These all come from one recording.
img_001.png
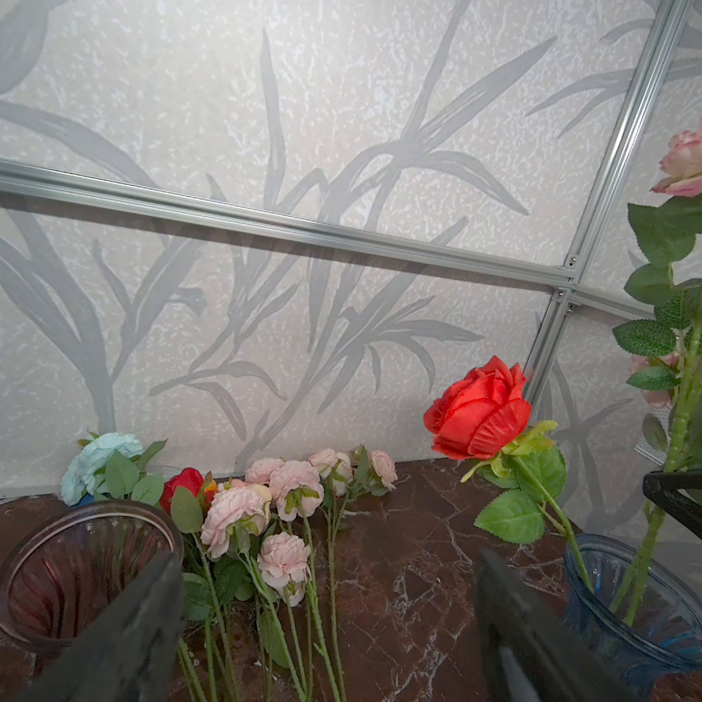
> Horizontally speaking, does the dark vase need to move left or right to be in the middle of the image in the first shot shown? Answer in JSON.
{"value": "left"}
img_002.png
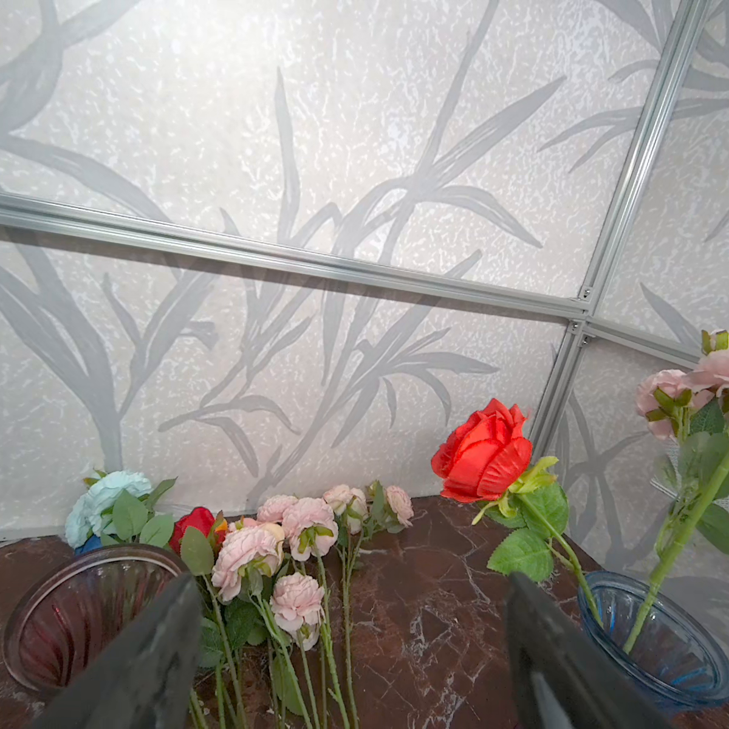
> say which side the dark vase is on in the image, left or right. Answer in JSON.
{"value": "left"}
